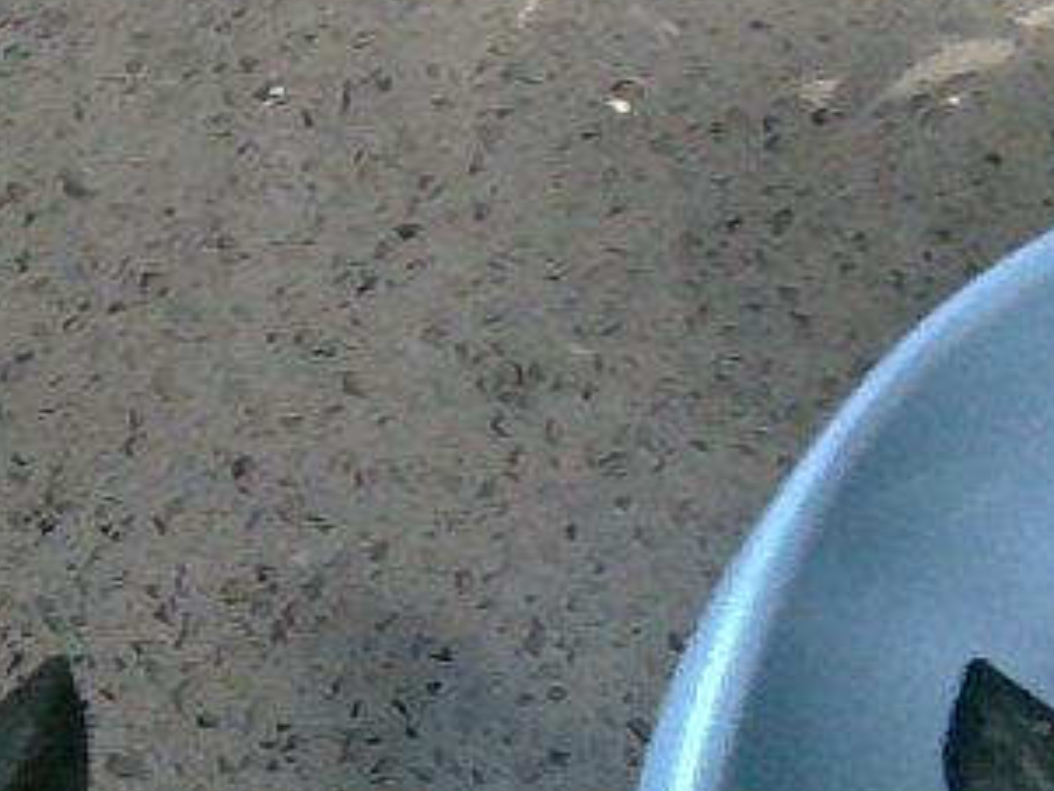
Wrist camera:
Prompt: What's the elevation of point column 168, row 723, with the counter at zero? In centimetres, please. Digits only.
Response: 0.0

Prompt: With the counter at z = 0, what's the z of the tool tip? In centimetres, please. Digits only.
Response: 3.8

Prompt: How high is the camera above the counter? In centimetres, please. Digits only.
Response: 13.9

